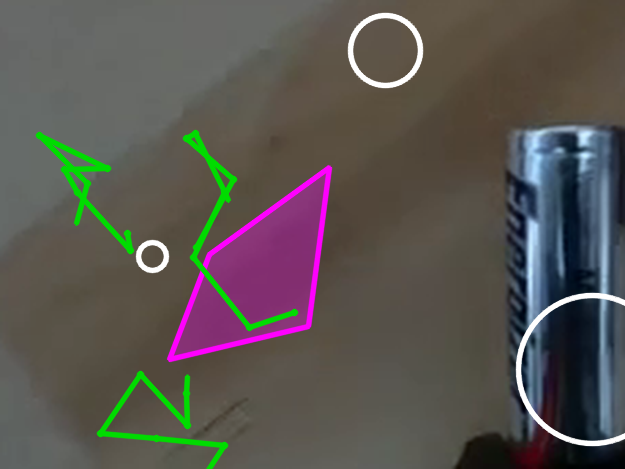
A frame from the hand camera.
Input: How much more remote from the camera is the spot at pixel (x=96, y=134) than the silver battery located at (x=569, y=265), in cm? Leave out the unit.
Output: 3
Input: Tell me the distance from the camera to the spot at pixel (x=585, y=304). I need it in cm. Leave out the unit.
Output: 9
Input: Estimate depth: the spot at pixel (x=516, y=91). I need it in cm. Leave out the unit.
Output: 11
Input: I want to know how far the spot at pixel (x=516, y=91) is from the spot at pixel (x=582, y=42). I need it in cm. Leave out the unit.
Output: 1
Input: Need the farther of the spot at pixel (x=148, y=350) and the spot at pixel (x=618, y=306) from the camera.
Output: spot at pixel (x=148, y=350)
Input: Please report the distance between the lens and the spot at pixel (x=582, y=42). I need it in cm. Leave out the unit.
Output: 11
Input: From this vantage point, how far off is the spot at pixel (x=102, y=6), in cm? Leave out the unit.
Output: 12
